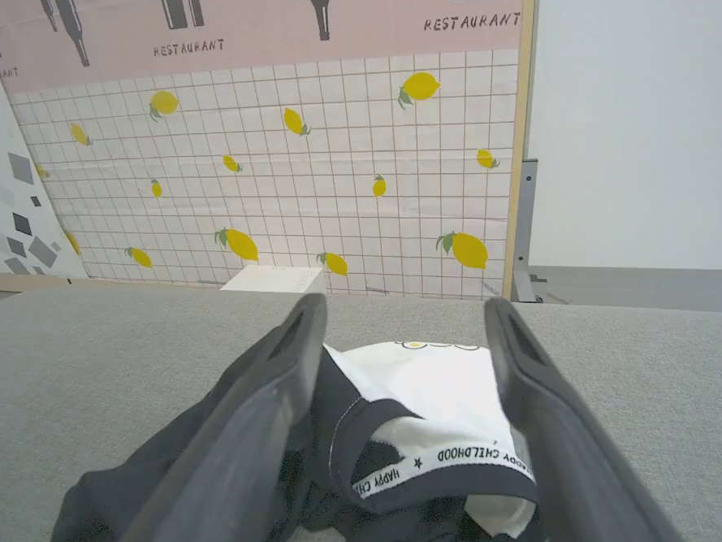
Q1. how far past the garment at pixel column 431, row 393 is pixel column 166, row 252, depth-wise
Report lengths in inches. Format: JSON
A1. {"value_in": 36}

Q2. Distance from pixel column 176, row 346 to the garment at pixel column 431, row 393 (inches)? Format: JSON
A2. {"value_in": 11}

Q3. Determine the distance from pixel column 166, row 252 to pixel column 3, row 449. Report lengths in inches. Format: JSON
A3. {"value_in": 36}

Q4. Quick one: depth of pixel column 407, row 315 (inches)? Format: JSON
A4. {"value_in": 17}

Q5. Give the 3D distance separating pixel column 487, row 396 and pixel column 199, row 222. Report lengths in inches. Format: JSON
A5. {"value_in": 39}

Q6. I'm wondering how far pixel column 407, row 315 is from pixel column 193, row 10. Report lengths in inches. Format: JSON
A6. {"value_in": 32}

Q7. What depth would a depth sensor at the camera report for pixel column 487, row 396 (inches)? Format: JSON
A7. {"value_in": 10}

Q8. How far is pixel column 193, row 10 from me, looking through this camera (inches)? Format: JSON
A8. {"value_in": 33}

